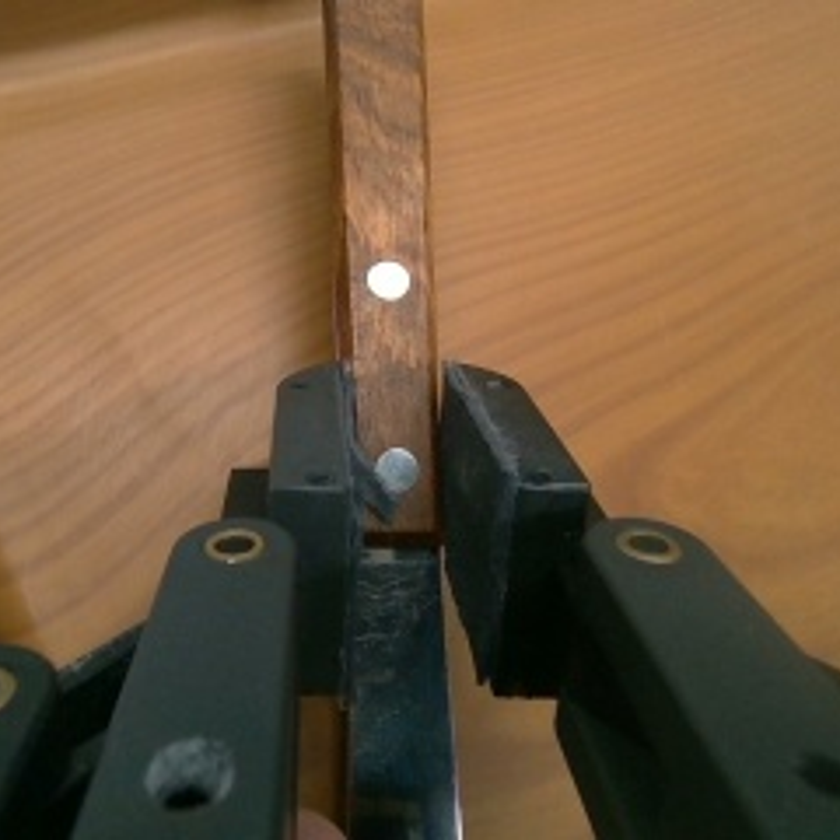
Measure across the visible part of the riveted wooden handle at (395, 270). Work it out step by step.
True size ≈ 1.1 cm
Edge pixels: (342, 272), (429, 269)
Size in pixels = √((429 - 342)² + (272 - 269)²) = 87 px
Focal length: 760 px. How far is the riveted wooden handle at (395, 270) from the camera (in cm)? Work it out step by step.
Distance from the camera = focal length · true size / size in pixels = 760 · 1.1 / 87 = 9.6 cm
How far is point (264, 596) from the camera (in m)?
0.065
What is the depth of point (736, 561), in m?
0.131
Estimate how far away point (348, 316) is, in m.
0.096
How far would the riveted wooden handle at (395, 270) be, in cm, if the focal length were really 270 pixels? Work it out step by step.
Distance from the camera = focal length · true size / size in pixels = 270 · 1.1 / 87 = 3.4 cm
